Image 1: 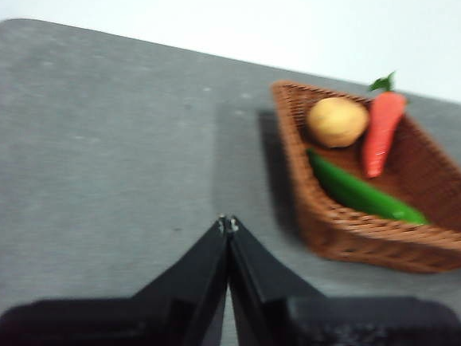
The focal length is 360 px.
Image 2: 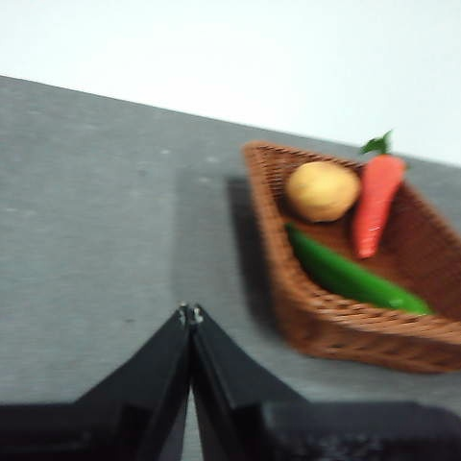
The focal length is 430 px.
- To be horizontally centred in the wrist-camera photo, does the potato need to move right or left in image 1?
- left
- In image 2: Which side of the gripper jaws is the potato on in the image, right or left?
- right
